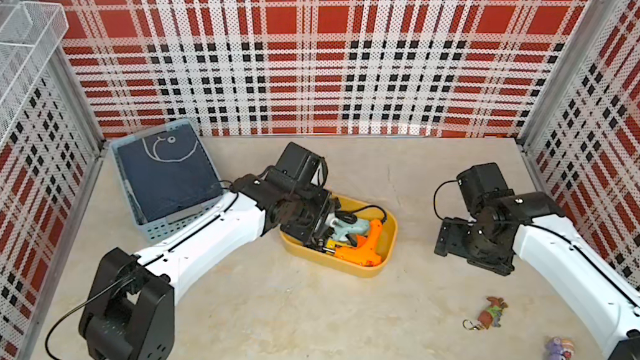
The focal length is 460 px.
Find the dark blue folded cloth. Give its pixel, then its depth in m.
(166, 172), 1.082 m
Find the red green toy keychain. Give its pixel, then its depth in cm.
(491, 317), 90.4 cm
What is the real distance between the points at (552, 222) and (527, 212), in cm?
3.1
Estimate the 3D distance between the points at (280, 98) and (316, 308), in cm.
56.1
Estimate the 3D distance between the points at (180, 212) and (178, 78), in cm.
36.4
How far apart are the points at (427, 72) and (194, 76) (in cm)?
58.1
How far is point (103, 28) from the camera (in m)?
1.016
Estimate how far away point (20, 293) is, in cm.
94.2
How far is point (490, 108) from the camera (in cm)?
121.7
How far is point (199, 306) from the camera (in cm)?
93.7
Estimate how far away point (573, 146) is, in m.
1.095
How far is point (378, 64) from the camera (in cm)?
111.9
